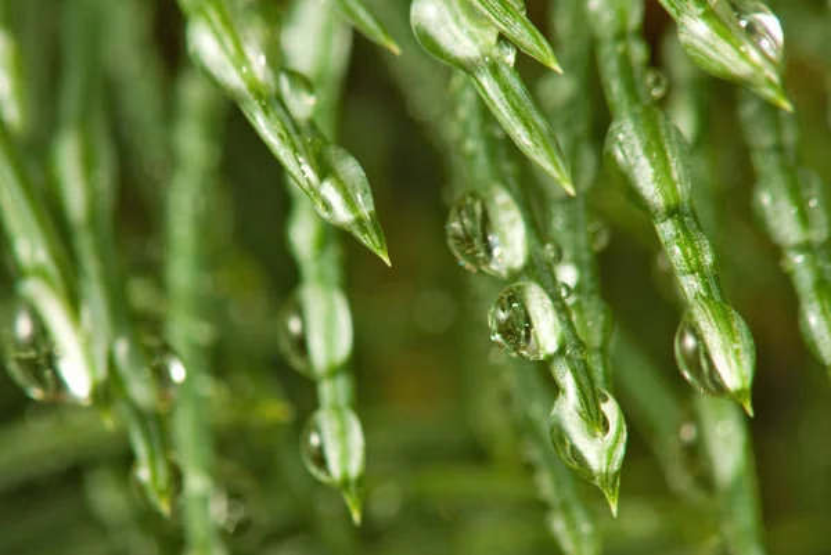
From the camera, how far is the clear water bead at (488, 233), in centimeters? ~5.1 cm.
how far the branch with droplet at (533, 295) from the water droplet at (590, 443)
(Unit: centimeters) ~0.5 cm.
Tell me the distance from the camera to pixel (22, 357). (Unit: centimeters) ~5.5 cm.
dist the clear water bead at (488, 233) to the green plant stem at (568, 356), in centimeters? ~0.6 cm.
Can you tell how far the water droplet at (590, 443) is from the camera, in centimeters? ~4.7 cm.
